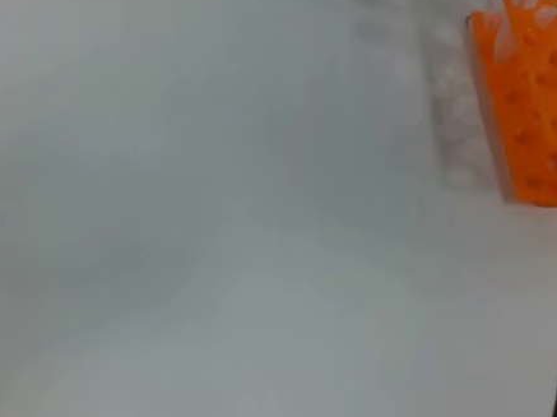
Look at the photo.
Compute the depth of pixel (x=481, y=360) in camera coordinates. 15.8 inches
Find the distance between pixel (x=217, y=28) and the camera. 21.2 inches
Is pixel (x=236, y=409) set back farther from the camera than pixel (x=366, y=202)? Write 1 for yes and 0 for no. 0
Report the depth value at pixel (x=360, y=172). 18.5 inches
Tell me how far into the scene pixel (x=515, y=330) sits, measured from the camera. 16.3 inches
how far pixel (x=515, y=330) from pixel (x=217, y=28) 11.1 inches
